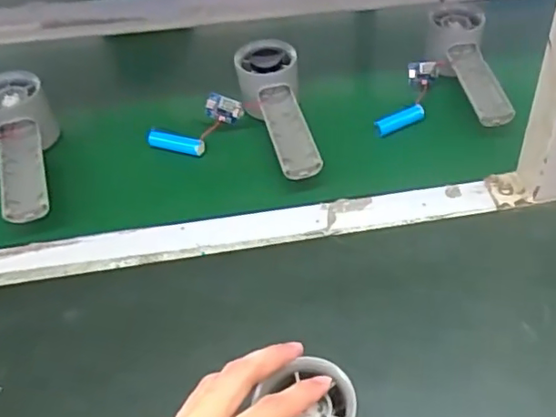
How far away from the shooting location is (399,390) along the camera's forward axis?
0.38 meters

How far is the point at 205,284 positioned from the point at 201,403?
0.16 m

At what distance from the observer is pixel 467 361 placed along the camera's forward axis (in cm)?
39.4

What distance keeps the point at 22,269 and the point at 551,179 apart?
1.368 ft

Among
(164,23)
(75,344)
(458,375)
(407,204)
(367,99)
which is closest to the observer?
(458,375)

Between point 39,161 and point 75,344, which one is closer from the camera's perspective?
point 75,344

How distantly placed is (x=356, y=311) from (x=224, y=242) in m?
0.12

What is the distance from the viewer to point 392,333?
0.42m

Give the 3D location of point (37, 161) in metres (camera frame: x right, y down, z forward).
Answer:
(-0.198, -0.039, 0.536)

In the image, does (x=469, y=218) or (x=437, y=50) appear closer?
(x=469, y=218)

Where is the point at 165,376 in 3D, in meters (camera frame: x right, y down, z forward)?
(-0.078, 0.119, 0.436)

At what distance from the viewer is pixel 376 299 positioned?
17.28 inches

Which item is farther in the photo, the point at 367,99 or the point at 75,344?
the point at 367,99

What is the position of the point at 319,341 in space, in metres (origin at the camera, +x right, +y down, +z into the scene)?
(0.029, 0.092, 0.412)

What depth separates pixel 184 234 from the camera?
1.646 feet

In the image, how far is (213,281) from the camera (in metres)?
0.47

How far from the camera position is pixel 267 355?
338 millimetres

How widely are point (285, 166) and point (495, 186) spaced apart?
178 millimetres

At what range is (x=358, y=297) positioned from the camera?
441 millimetres

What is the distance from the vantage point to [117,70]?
1.43 metres

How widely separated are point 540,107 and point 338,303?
0.21 metres

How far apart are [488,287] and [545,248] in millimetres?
56

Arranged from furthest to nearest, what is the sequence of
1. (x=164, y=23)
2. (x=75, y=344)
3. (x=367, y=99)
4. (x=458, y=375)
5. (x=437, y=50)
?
(x=367, y=99)
(x=164, y=23)
(x=437, y=50)
(x=75, y=344)
(x=458, y=375)
